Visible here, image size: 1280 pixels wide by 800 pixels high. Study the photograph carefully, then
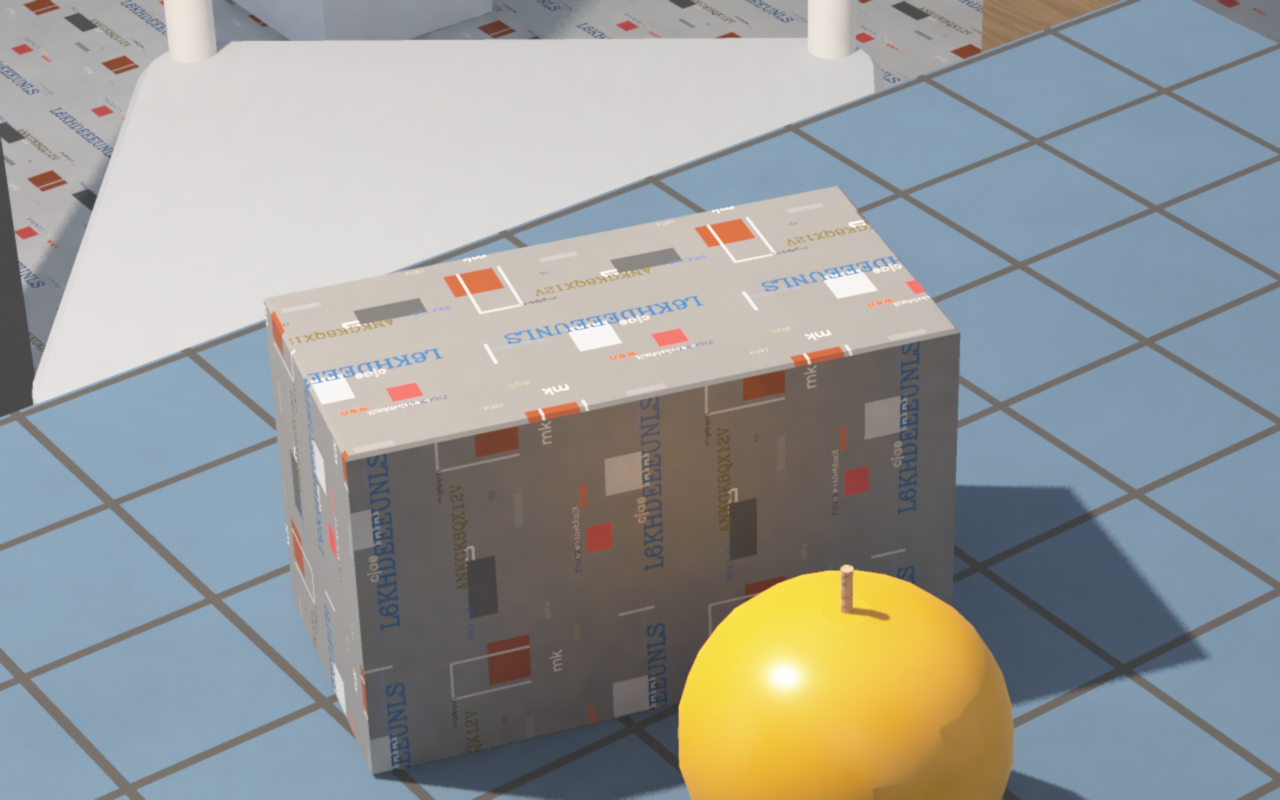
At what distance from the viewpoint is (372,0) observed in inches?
118.62

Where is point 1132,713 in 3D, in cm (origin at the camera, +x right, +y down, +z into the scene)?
(10.8, 6.9, 75.1)

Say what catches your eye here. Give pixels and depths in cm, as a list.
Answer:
- box (600, 461): 71.6 cm

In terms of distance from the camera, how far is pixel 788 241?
0.763 metres

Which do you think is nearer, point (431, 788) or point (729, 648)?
point (729, 648)

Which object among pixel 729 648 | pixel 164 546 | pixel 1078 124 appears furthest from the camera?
pixel 1078 124

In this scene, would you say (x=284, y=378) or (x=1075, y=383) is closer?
(x=284, y=378)

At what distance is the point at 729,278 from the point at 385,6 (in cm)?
231.0

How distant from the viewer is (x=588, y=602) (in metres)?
0.734

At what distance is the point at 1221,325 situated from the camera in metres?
0.887

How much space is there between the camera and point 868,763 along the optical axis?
2.175 feet

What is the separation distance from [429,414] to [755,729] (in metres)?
0.098

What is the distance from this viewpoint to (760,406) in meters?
0.723

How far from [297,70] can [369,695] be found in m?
1.315

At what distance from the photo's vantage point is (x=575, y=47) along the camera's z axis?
2025 mm

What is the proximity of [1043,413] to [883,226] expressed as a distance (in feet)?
0.334

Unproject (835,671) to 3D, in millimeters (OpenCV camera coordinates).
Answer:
(38, 53, 668)

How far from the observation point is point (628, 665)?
74.7 cm
